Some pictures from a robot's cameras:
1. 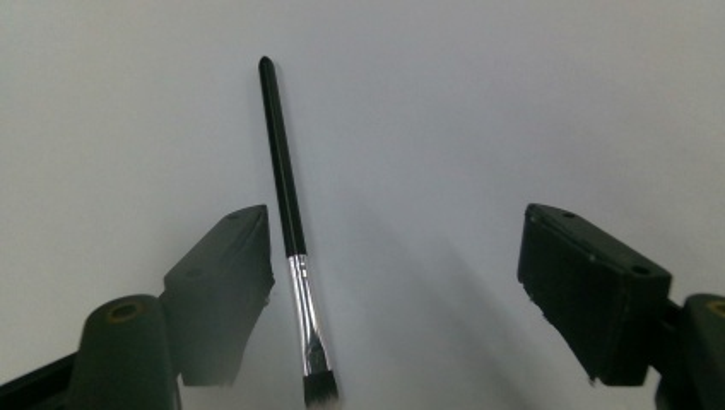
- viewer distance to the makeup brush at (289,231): 14 centimetres
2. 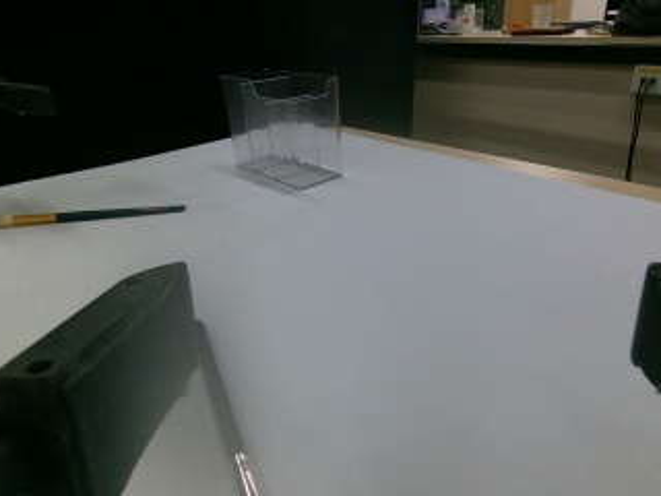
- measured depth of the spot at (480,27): 180 centimetres
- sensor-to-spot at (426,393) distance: 20 centimetres
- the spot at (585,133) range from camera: 136 centimetres
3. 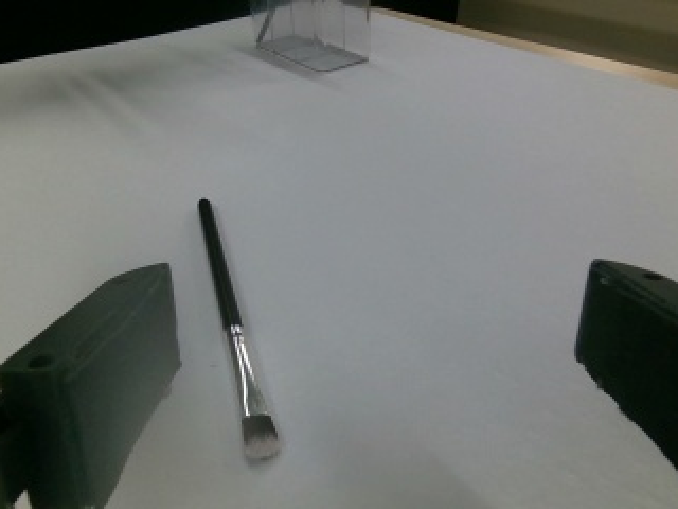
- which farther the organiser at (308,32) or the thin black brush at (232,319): the organiser
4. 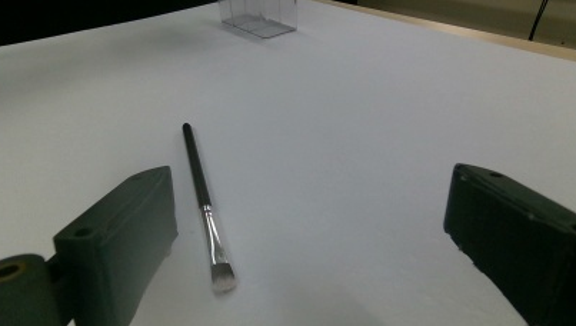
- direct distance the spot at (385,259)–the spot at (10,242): 21 centimetres
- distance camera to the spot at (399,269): 15 centimetres
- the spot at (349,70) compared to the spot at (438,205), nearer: the spot at (438,205)
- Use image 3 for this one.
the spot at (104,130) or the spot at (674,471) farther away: the spot at (104,130)
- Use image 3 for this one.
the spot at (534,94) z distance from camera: 36 centimetres
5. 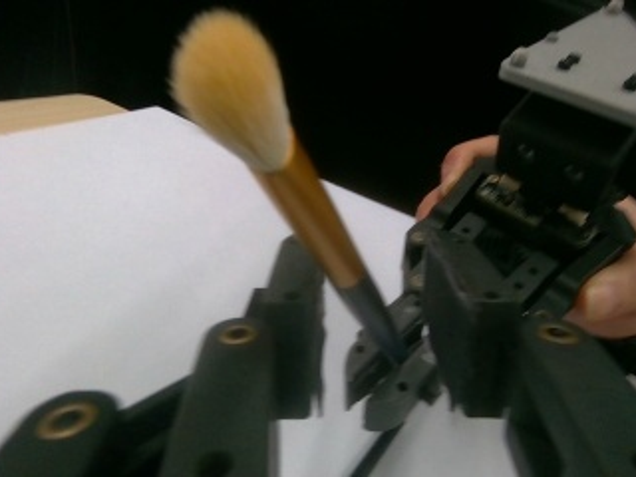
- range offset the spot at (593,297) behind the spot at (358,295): 7 centimetres
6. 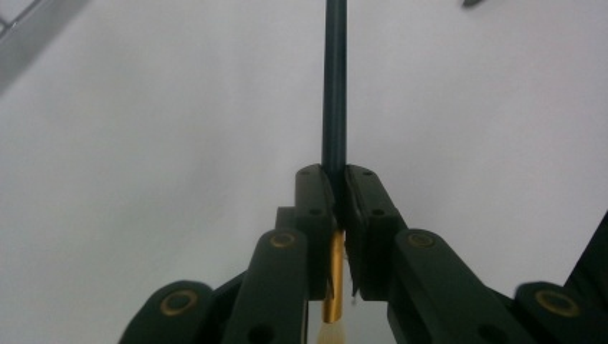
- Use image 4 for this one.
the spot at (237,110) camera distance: 28 centimetres
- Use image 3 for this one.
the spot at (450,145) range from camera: 30 centimetres
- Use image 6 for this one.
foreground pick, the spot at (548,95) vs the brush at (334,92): the brush at (334,92)
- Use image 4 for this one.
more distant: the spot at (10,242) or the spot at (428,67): the spot at (428,67)
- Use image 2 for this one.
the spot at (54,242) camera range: 38 centimetres
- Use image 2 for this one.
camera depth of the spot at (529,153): 152 centimetres
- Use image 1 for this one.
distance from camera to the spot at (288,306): 14 centimetres
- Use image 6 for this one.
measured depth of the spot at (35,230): 15 centimetres
